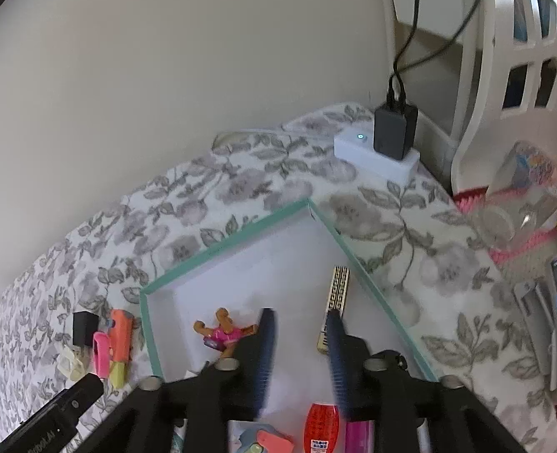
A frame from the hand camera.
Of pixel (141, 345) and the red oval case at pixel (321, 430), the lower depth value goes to the red oval case at pixel (321, 430).
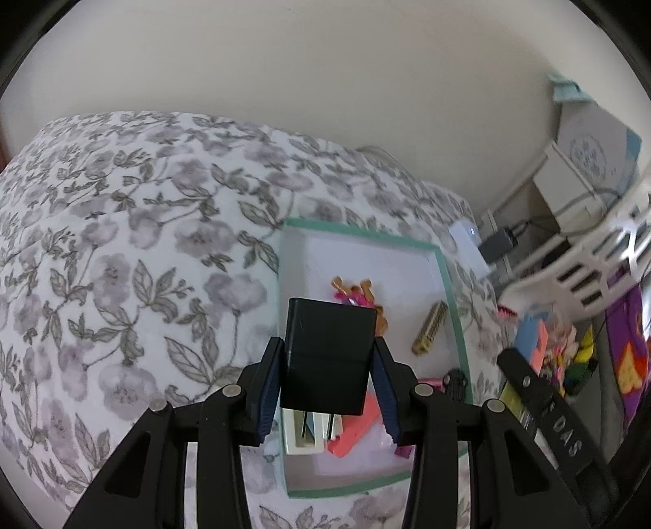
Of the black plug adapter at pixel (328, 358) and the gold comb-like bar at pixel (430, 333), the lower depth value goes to the black plug adapter.
